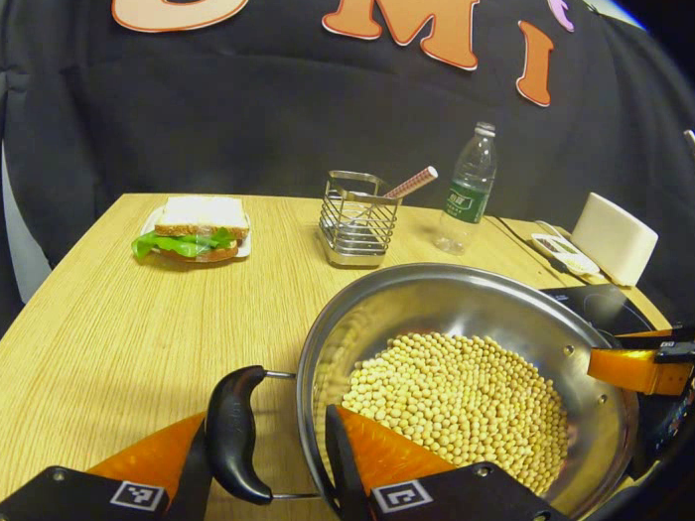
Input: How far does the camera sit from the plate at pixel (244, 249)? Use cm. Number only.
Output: 35.4
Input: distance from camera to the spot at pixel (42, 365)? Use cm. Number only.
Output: 14.5
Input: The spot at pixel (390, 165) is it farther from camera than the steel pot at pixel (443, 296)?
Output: Yes
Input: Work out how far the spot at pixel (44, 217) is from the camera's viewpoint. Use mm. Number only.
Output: 430
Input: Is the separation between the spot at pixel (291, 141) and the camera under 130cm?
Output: Yes
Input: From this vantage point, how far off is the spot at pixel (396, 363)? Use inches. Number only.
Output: 9.5
